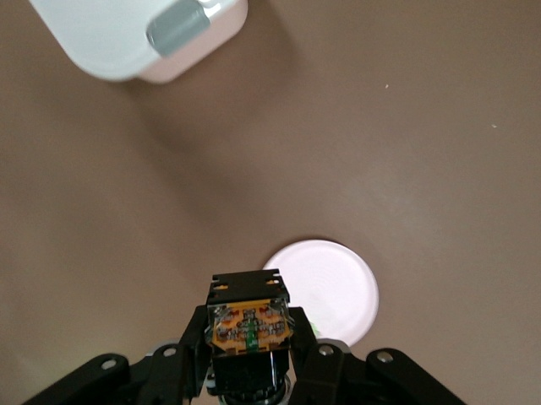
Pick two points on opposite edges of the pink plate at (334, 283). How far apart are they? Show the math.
Actual size ≈ 18.0 cm
Edge pixels: (294, 243), (366, 331)
Apparent size = √((366 − 294)² + (331 − 243)²) = 114 px
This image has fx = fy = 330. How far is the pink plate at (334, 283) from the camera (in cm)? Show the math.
Distance = focal length × actual size / apparent size = 330 × 18.0 / 114 = 52.1 cm
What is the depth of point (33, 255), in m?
0.545
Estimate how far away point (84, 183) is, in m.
0.526
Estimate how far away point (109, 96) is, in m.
0.508
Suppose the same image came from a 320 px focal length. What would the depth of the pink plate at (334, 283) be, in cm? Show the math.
Distance = focal length × actual size / apparent size = 320 × 18.0 / 114 = 50.5 cm
